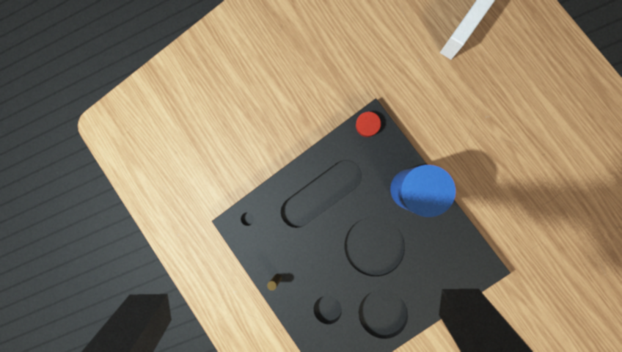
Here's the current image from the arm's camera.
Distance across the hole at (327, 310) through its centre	2.6 cm
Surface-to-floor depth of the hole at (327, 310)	0.8 cm
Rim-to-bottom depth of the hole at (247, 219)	0.6 cm
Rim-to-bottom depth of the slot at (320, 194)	0.6 cm
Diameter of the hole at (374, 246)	5.4 cm
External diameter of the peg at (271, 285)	0.8 cm
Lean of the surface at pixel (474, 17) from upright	90 degrees
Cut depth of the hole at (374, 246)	0.4 cm
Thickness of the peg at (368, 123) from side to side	2.1 cm
